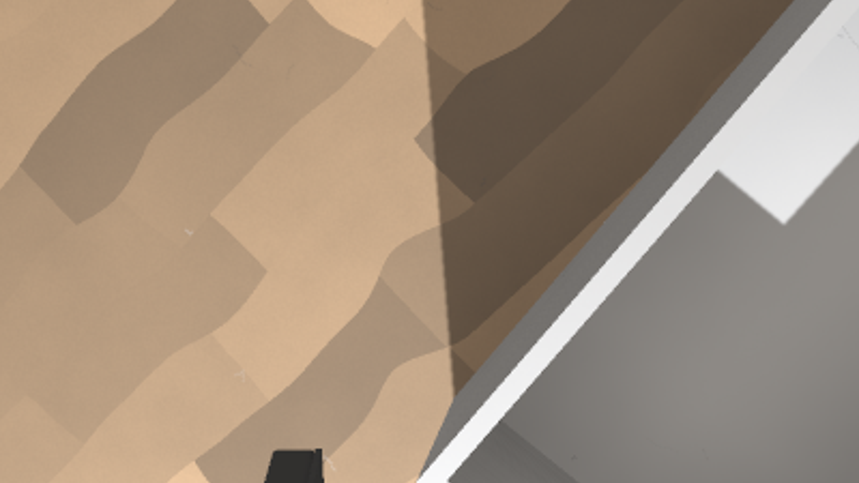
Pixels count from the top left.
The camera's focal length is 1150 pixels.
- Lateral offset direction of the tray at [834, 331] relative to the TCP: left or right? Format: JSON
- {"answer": "right"}
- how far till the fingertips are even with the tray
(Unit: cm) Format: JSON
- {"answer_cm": 13.2}
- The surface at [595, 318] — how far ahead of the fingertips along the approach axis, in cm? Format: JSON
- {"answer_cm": 14.1}
